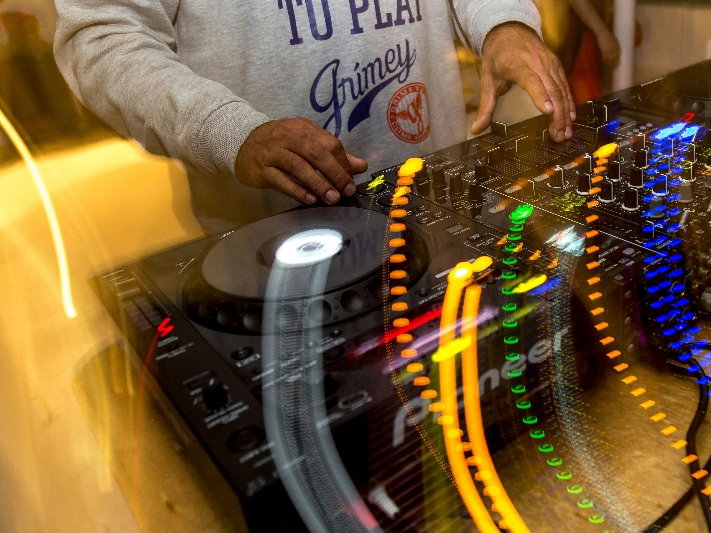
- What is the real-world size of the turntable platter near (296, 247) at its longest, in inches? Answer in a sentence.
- Measured end to end, the turntable platter near (296, 247) is approximately 7.9 inches.
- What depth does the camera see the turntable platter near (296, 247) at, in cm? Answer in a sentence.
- In camera coordinates, the turntable platter near (296, 247) has a depth of 59.2 centimeters.
